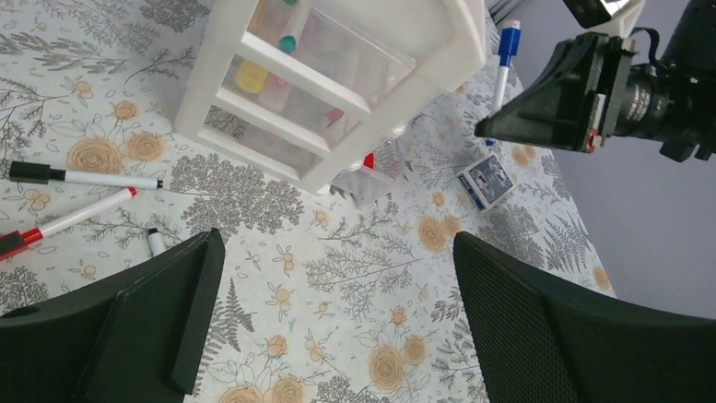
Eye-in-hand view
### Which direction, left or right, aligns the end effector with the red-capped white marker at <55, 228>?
left

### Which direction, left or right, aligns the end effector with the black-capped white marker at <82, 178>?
left

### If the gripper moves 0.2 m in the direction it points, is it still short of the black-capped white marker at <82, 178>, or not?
no

